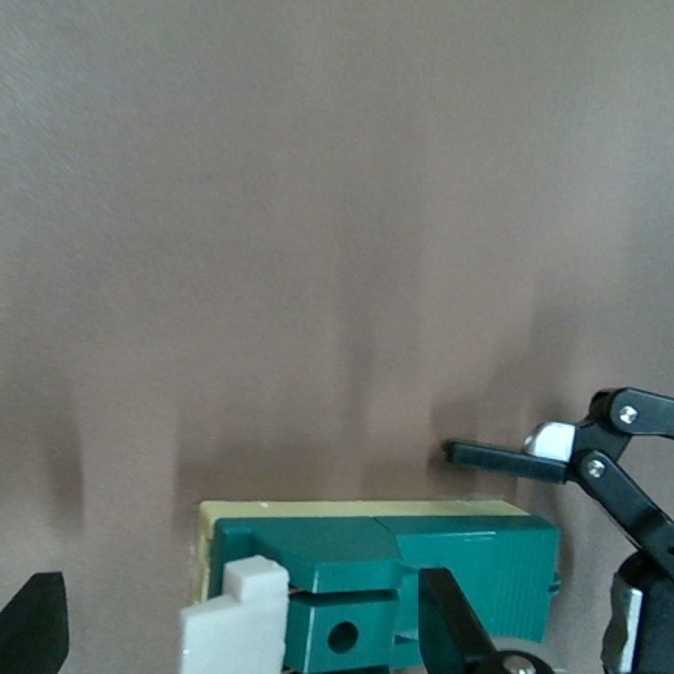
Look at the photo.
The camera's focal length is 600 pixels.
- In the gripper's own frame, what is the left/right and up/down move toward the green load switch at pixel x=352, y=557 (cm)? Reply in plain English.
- 2.9 centimetres to the right and 0.8 centimetres up in the tool frame.
